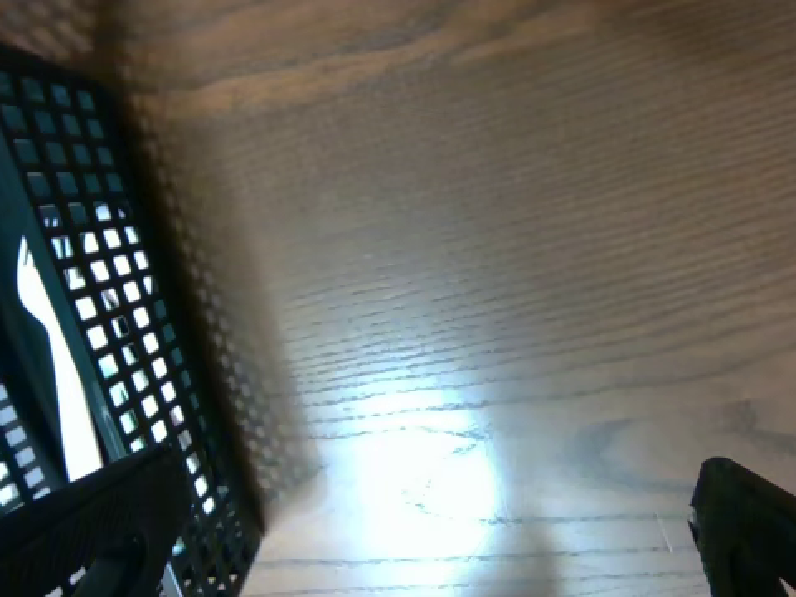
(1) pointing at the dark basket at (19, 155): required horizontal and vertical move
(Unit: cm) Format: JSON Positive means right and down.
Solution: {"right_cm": -15.1, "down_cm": -3.8}
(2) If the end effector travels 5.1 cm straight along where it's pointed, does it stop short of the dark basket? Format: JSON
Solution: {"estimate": true}
